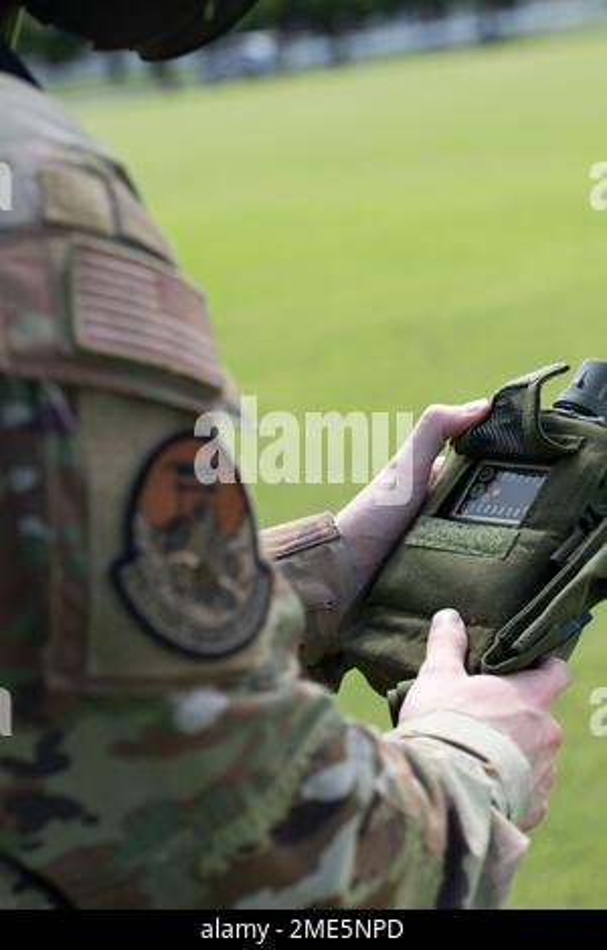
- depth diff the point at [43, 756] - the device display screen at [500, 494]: -0.40 meters
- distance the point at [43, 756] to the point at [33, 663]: 0.05 meters
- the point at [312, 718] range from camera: 1.49 meters
